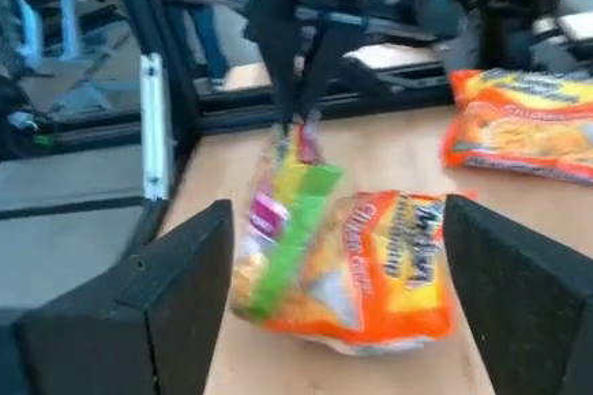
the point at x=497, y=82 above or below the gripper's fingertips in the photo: above
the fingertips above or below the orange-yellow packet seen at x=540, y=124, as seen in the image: below
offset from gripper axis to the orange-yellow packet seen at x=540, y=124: right 19 centimetres, down 5 centimetres
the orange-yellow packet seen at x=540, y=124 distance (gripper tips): 33 centimetres
